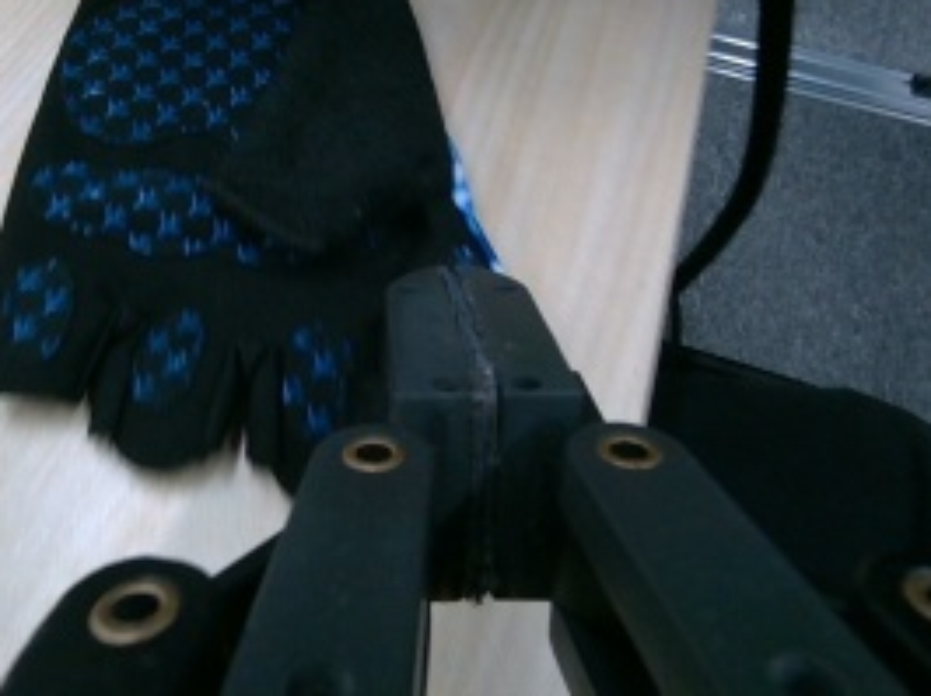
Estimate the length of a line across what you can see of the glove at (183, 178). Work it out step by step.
Actual size ≈ 8.5 cm
Edges: (34, 132), (455, 262)
Size in pixels = √((455 - 34)² + (262 - 132)²) = 441 px
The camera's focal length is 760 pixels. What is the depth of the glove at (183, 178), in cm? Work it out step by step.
Depth = focal length · actual size / size in pixels = 760 · 8.5 / 441 = 14.6 cm
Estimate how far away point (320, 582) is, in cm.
5.4
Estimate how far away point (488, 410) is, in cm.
7.7
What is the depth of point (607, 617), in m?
0.068
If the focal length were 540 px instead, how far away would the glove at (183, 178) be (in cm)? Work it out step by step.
Depth = focal length · actual size / size in pixels = 540 · 8.5 / 441 = 10.4 cm
